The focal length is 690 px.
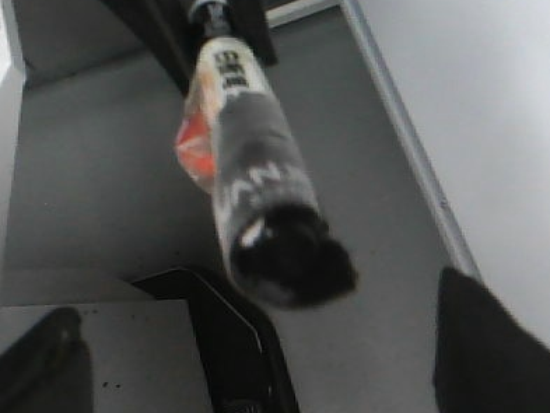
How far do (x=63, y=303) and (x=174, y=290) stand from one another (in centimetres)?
32.3

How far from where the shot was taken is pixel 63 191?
1.238 metres

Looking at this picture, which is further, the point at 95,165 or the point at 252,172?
the point at 95,165

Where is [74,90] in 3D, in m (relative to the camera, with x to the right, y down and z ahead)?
(-0.384, -0.223, 1.303)

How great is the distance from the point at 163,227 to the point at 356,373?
402 millimetres

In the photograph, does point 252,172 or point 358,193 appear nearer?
point 252,172

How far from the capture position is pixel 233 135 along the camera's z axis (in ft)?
0.473

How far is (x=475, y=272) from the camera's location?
0.445 m

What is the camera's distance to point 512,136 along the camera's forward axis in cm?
40.4

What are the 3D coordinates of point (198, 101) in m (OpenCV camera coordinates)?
(-0.021, -0.028, 0.183)

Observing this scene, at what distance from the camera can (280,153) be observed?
135 millimetres

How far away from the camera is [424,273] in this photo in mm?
1089

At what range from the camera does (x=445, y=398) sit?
116mm

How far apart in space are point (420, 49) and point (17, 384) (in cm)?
41.9

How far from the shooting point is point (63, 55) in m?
1.297

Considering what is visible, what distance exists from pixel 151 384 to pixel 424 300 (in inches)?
18.55

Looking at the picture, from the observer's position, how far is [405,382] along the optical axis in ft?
3.437

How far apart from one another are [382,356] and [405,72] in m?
0.670

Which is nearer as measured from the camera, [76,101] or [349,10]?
[349,10]

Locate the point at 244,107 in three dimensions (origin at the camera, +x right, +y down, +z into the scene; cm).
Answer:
(-0.7, -2.2, 15.3)

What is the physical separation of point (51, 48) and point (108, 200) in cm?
32.4

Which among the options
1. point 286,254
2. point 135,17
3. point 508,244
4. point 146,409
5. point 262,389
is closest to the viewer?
point 286,254

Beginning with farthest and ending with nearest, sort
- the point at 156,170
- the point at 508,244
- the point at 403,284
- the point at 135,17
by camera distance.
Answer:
the point at 156,170 > the point at 403,284 > the point at 508,244 > the point at 135,17
